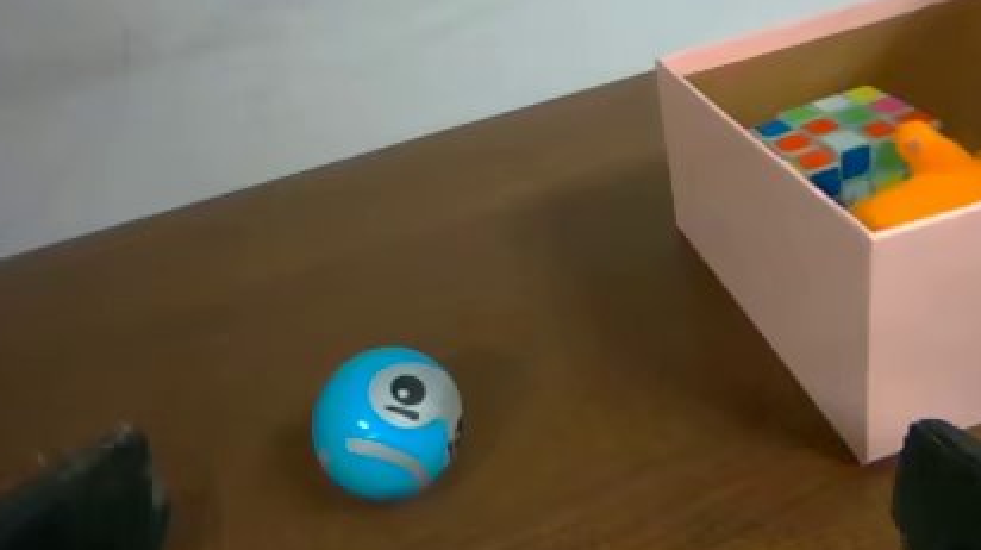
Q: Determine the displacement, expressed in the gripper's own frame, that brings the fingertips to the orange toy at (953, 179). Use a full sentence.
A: The fingertips will meet the orange toy at (953, 179) after a gripper-frame move of 16.8cm right, 5.9cm down and 21.0cm forward.
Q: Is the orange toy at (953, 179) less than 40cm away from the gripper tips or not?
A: Yep.
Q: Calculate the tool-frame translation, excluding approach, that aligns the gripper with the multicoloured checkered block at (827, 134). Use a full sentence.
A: In the gripper frame, pointing the fingers straight at the multicoloured checkered block at (827, 134) calls for a shift of 14.4cm right and 6.9cm down.
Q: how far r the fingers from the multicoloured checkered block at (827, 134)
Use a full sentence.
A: From the end effector fingertips to the multicoloured checkered block at (827, 134) it is 32.6cm.
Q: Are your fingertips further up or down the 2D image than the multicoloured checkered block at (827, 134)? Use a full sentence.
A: The fingertips are further down in the 2D image.
